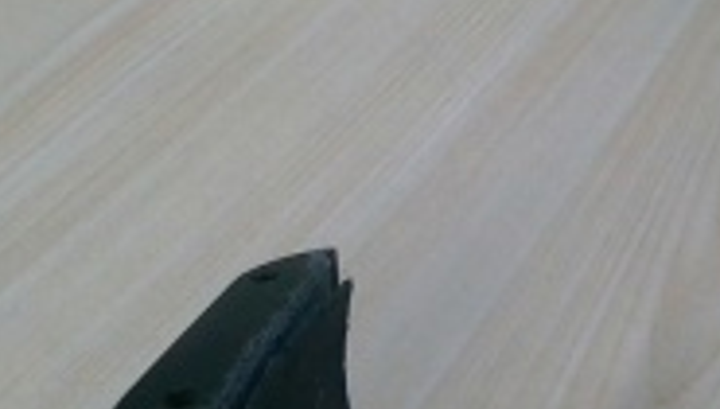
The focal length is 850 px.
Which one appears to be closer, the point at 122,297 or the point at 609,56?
the point at 122,297

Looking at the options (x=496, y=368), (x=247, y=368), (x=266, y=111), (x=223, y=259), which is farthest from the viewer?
(x=266, y=111)

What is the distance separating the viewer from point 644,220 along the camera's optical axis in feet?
0.594

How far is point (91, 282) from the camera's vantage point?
0.179 metres

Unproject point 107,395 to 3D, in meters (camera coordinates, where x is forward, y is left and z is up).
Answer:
(0.164, 0.044, -0.035)

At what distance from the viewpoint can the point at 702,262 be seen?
173 mm

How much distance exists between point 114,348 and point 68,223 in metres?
0.033

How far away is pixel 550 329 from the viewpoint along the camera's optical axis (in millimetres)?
166

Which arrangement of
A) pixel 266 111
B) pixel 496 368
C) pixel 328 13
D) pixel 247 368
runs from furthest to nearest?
pixel 328 13
pixel 266 111
pixel 496 368
pixel 247 368

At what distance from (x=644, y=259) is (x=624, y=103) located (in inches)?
1.85

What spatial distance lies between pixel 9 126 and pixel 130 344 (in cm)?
6.5

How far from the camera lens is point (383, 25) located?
0.224m

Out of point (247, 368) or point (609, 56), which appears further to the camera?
point (609, 56)

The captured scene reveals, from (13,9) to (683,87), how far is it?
16.6 cm

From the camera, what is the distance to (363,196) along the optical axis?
0.621 ft

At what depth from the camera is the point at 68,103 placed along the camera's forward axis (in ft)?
0.690

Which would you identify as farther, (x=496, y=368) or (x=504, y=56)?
(x=504, y=56)

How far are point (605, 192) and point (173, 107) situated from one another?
10.1 centimetres

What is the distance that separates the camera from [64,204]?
19.2cm

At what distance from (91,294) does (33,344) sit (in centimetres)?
1.4

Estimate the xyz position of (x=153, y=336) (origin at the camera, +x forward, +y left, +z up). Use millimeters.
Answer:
(171, 38, -25)

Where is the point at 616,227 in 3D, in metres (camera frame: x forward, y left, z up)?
(0.180, -0.056, -0.005)

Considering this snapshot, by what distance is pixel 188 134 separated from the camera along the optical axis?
20.3 cm
